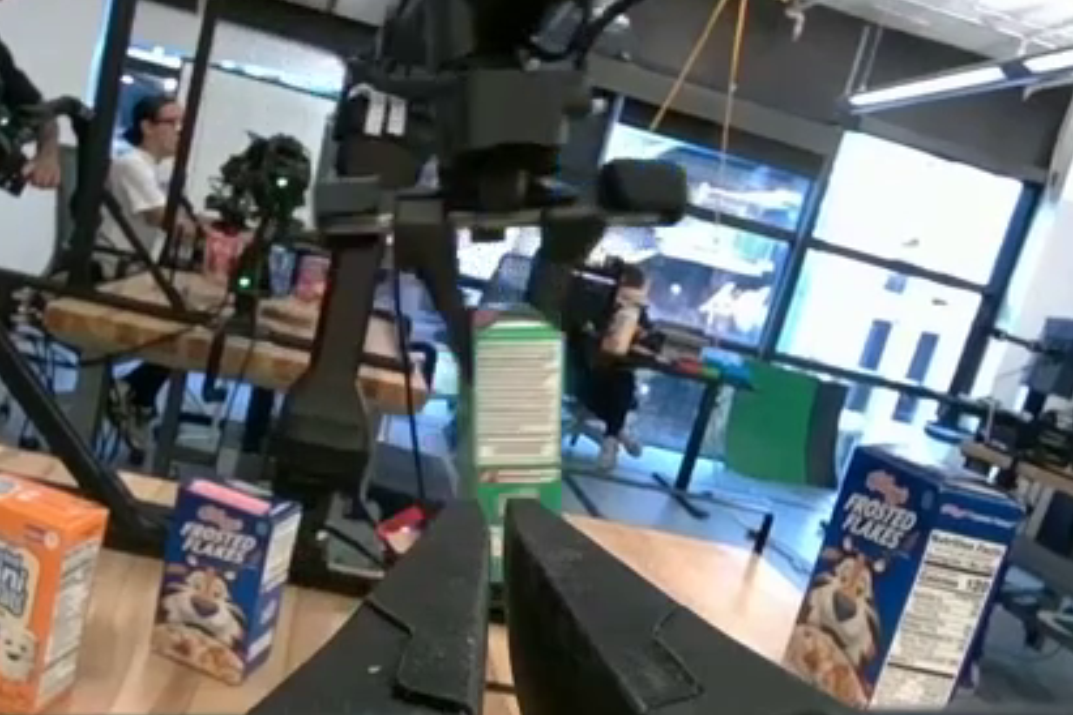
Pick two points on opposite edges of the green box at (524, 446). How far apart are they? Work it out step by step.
True span: about 4.6 cm
Edge pixels: (462, 445), (559, 447)
Span in pixels = sqrt((559 - 462)^2 + (447 - 445)^2) = 97 px
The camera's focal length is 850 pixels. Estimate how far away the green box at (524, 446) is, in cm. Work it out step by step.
Depth = focal length * true span / span in pixels = 850 * 4.6 / 97 = 40.3 cm
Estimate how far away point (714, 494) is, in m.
4.737
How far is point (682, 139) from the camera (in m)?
4.720
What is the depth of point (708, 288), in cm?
490.7
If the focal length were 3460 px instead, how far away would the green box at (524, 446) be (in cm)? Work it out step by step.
Depth = focal length * true span / span in pixels = 3460 * 4.6 / 97 = 164.1 cm
